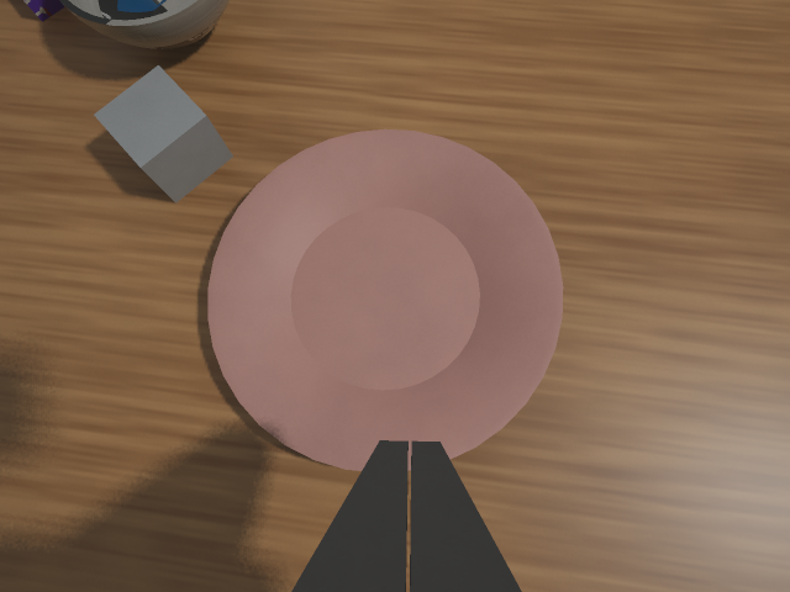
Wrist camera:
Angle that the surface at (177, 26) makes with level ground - 76 deg
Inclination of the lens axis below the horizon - 74 deg
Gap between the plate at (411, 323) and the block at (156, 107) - 0.028m
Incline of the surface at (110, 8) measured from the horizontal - 55 deg
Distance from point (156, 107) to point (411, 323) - 0.138m
